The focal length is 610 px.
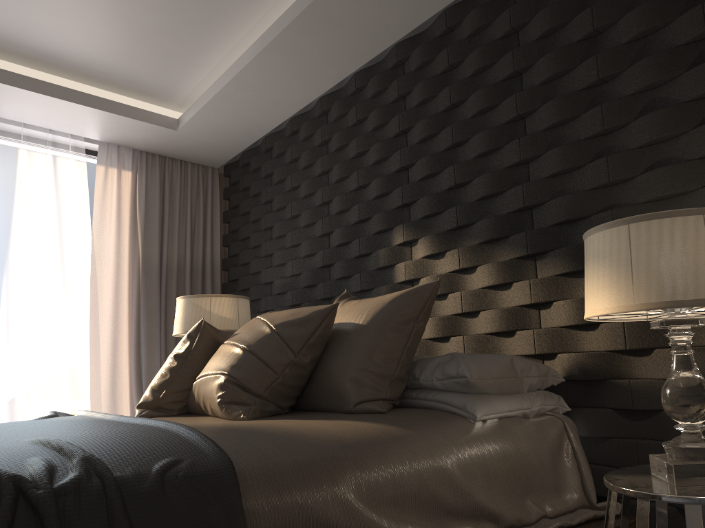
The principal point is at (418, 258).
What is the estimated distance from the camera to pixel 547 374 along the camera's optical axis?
2238 mm

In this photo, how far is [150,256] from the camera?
4606mm

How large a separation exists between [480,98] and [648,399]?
1469 mm

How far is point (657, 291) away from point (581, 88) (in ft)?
3.94

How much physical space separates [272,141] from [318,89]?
2.60ft

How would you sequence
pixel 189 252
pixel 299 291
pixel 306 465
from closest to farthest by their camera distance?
pixel 306 465
pixel 299 291
pixel 189 252

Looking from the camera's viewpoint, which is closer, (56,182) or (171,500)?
(171,500)

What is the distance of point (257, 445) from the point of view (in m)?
1.54

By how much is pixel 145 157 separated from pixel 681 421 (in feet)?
14.5

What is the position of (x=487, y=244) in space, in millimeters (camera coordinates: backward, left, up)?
(-2664, -302, 60)

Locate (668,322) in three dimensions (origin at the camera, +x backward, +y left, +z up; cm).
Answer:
(-149, -61, -16)

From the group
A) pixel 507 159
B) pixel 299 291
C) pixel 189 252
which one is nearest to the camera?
pixel 507 159

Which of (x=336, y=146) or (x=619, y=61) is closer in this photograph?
(x=619, y=61)

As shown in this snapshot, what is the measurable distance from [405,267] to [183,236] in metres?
2.60

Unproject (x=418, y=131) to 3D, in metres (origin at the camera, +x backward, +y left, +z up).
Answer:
(-3.06, 0.00, 0.64)

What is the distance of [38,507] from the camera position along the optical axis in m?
1.09

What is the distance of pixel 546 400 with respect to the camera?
2.17 m

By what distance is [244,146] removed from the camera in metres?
4.70

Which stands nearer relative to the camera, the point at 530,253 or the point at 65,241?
the point at 530,253

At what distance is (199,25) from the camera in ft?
11.0

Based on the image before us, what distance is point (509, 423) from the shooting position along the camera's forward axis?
199 centimetres

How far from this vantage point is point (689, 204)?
1.97 m

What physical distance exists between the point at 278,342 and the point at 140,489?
37.6 inches
